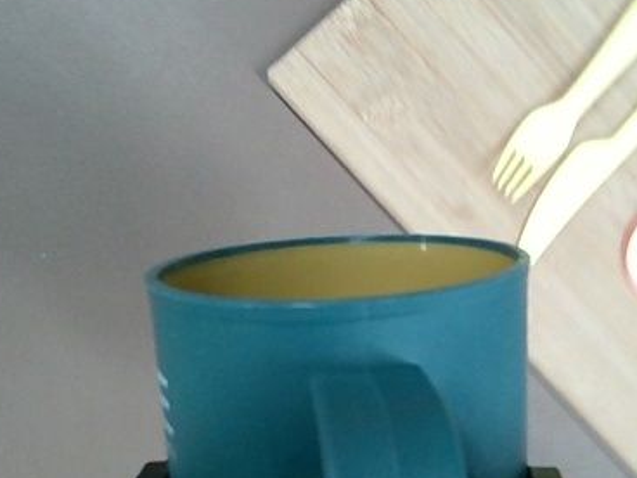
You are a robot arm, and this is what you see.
Prompt: Of the spot at pixel (539,303) and the cup near (340,425), which is a longer way from the camera?
Response: the spot at pixel (539,303)

Prompt: please estimate depth for the spot at pixel (68,151)
Answer in millimeters.
Response: ~353 millimetres

Prompt: what depth is the spot at pixel (144,26) at
Answer in millimeters.
Response: ~355 millimetres

